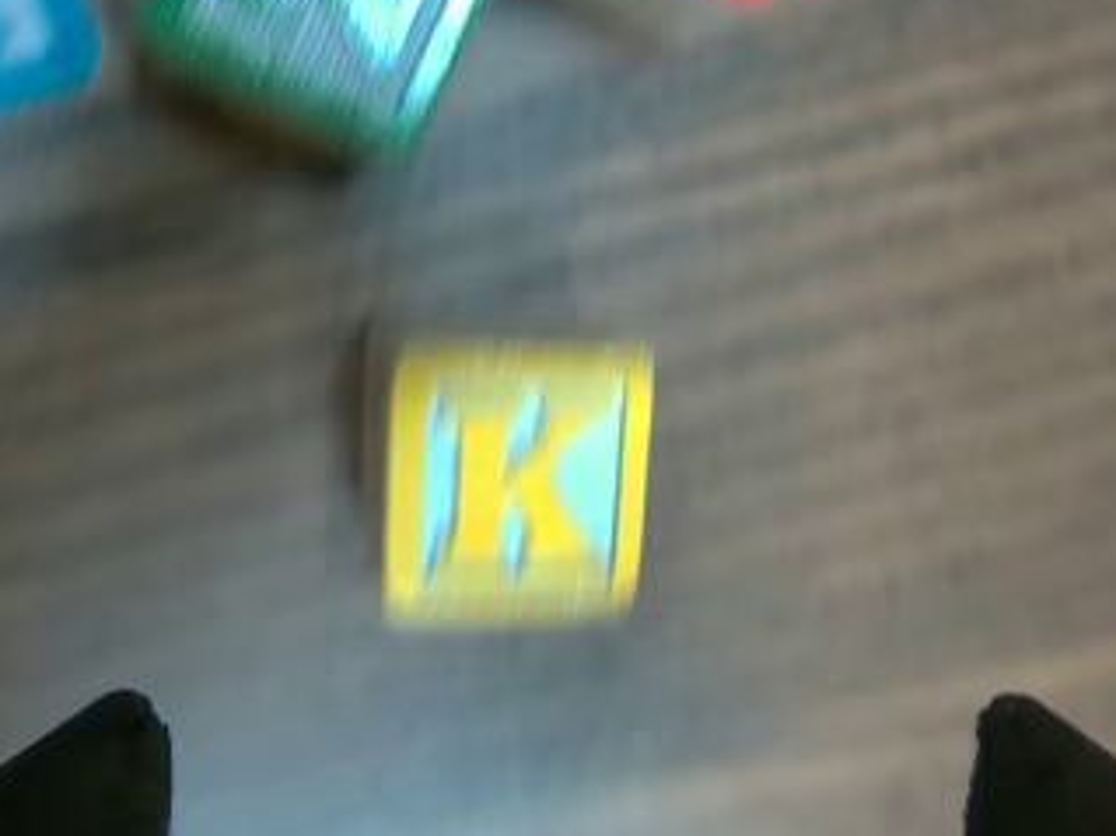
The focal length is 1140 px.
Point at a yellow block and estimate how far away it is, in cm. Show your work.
Pixel: (516, 418)
Edges: (386, 482), (645, 482)
Size in the image = 645 - 386 = 259 px
Real size: about 2.9 cm
Depth = focal length * real size / size in the image = 1140 * 2.9 / 259 = 12.8 cm
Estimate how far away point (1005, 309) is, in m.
0.173
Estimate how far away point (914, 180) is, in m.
0.166
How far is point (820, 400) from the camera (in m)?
0.168
